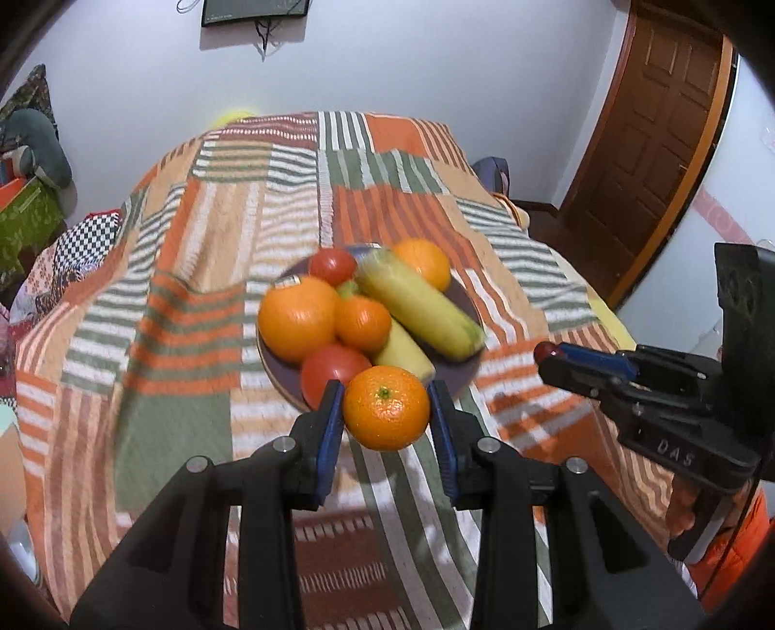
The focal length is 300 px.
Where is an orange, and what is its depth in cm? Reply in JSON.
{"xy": [386, 405], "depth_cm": 10.0}
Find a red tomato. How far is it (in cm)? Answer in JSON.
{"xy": [337, 362], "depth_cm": 18.0}
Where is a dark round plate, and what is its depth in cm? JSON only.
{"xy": [286, 377], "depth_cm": 20.4}
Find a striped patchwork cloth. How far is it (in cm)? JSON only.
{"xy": [144, 372], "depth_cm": 18.1}
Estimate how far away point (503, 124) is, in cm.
134.9
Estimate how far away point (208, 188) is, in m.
0.33
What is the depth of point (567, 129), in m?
1.47
